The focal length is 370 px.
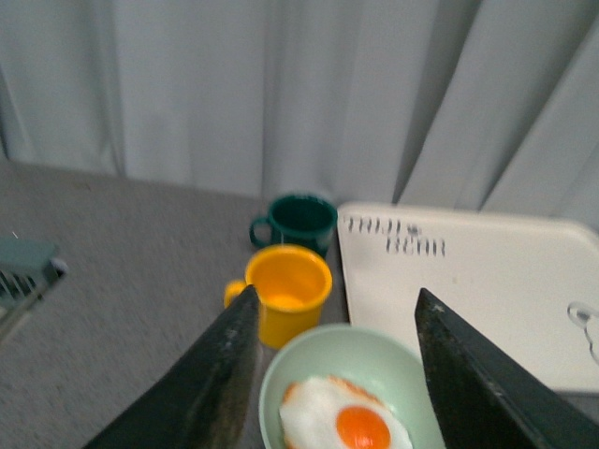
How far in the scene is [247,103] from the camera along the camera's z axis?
0.459 m

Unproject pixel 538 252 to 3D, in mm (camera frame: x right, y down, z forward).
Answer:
(322, 30, 497)

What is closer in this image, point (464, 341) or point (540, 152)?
point (464, 341)

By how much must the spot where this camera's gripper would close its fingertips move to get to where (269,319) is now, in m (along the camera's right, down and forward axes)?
(-0.036, 0.057, 0.214)

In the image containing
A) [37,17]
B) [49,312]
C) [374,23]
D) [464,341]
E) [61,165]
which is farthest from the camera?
[61,165]

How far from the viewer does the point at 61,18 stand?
427mm

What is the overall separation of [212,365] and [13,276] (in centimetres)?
45.1

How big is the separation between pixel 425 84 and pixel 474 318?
0.880 feet

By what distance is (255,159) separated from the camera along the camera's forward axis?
50.8 cm

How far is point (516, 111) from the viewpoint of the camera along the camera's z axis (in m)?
0.443

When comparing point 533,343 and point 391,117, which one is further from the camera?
point 391,117

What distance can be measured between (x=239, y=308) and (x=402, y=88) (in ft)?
1.320

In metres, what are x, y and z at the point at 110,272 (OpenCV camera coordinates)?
(-0.204, 0.046, 0.402)

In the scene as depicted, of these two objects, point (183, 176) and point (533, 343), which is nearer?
point (533, 343)

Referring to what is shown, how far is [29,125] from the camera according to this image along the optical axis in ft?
1.680

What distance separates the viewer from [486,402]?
0.221 ft

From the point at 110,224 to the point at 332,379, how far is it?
338 millimetres

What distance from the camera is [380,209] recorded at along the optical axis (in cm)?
52.4

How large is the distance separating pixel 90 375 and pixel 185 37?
360 millimetres

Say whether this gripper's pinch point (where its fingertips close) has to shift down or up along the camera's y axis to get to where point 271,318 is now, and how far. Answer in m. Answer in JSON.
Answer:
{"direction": "down", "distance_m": 0.056}

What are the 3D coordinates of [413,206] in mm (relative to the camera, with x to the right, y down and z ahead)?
(160, -33, 523)

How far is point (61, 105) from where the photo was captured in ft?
1.612

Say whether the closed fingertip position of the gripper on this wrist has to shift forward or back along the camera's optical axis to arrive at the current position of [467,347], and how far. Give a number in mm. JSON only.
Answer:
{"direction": "back", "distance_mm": 28}

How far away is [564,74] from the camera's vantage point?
0.398m

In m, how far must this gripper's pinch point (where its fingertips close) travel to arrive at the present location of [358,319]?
0.288

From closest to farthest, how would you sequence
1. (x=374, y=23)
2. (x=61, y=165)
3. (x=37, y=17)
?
(x=374, y=23) < (x=37, y=17) < (x=61, y=165)

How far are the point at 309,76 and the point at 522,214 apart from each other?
35.6 cm
